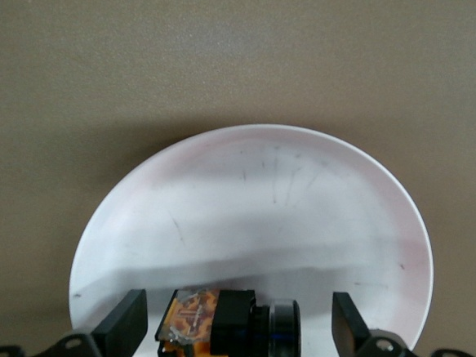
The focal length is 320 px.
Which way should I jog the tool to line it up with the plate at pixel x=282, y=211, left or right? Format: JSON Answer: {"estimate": "right"}
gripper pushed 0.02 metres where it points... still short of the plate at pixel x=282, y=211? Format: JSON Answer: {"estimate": false}
